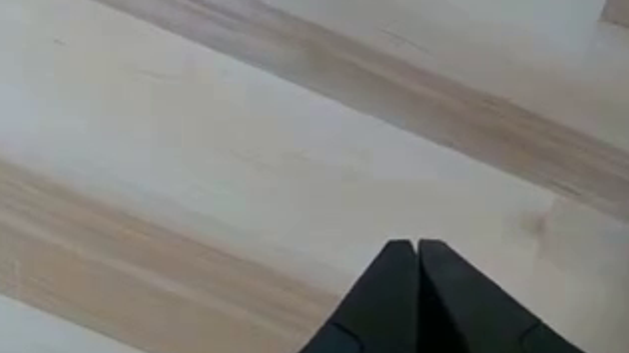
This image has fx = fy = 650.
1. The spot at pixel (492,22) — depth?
About 20.1 centimeters.
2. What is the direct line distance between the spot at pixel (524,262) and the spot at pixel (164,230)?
About 11.0 centimeters.
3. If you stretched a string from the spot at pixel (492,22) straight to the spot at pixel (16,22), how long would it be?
About 14.5 centimeters.
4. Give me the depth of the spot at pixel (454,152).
About 19.9 centimeters.
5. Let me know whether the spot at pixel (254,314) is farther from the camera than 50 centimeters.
Nope.
